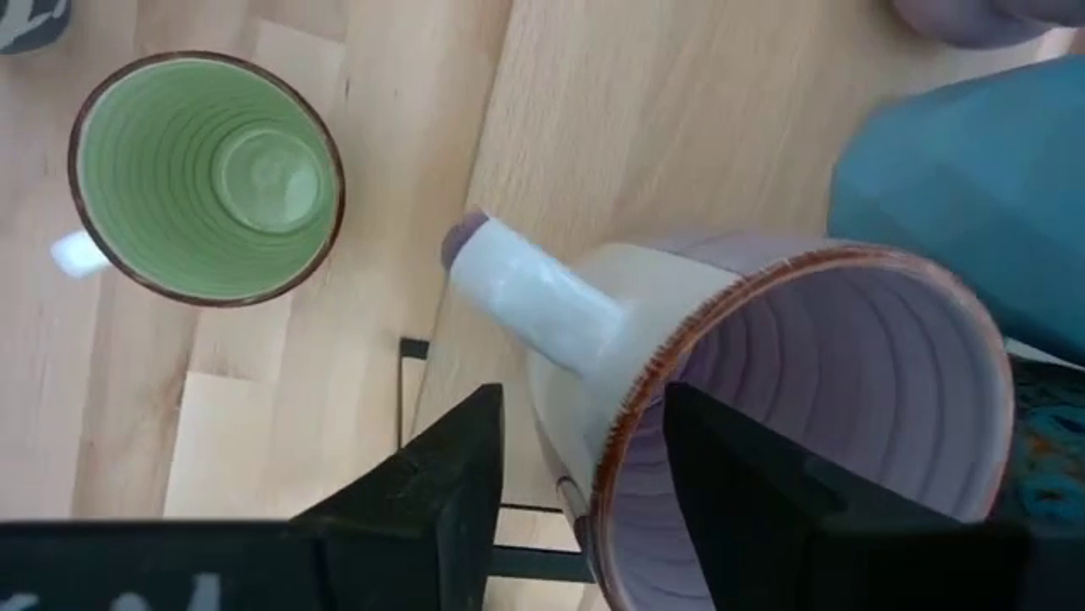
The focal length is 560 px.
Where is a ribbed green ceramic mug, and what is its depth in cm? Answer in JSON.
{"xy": [205, 167], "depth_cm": 26.2}
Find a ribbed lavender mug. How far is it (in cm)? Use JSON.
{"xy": [834, 336], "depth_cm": 12.4}
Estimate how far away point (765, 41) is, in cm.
18.0
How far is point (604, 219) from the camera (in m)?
0.182
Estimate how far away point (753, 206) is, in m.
0.194
